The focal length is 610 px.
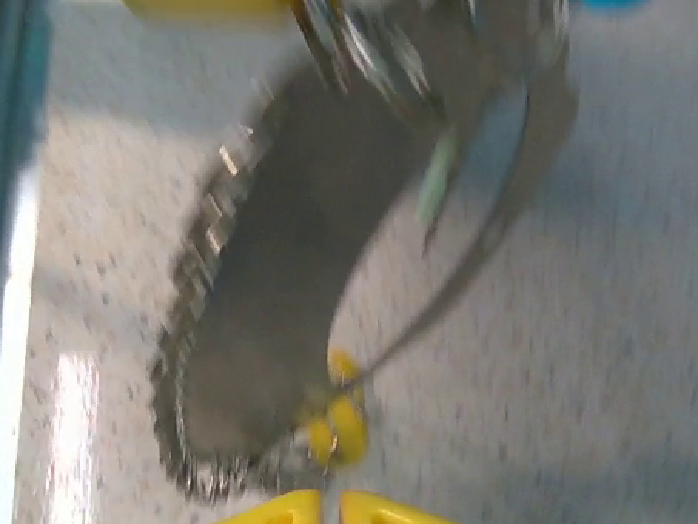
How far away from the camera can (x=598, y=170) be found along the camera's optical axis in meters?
0.31

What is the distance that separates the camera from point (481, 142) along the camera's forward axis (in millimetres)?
319

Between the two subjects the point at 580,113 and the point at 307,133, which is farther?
the point at 580,113

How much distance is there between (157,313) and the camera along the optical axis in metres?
0.26

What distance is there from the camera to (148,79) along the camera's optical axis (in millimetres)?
338

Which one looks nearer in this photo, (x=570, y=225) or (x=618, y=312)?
(x=618, y=312)

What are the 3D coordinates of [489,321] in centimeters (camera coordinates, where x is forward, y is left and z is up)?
(26.3, -6.1, -2.6)

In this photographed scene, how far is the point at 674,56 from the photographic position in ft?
1.18

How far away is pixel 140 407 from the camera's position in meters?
0.24

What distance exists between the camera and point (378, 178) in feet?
0.41

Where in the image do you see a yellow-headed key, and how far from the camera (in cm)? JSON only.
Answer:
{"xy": [333, 421], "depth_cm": 23.5}

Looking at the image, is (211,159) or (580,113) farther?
(580,113)

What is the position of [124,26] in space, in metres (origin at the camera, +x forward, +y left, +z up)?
(0.361, 0.134, 0.140)

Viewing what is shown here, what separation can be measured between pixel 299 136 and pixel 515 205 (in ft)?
0.70

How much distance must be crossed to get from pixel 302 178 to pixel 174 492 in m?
0.16

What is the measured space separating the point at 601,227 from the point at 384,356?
12.6cm

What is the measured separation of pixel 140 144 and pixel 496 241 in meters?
0.19

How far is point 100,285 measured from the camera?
0.873ft
